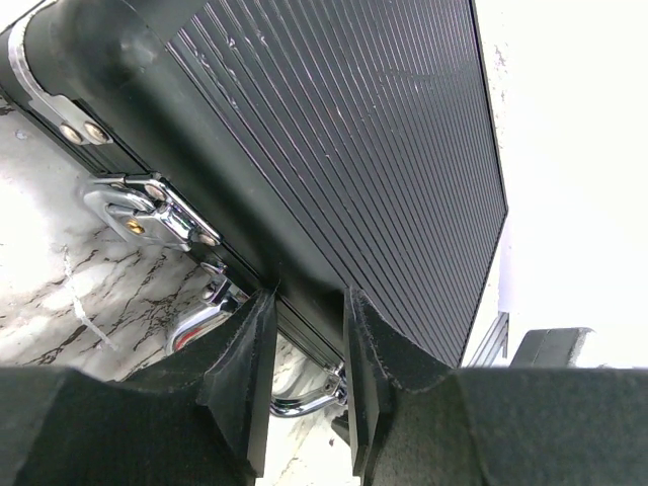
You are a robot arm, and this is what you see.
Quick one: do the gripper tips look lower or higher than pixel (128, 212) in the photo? In the photo, the gripper tips appear lower than pixel (128, 212).
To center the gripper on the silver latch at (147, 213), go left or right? Looks like left.
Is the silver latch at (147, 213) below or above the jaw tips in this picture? In the picture, the silver latch at (147, 213) is above the jaw tips.
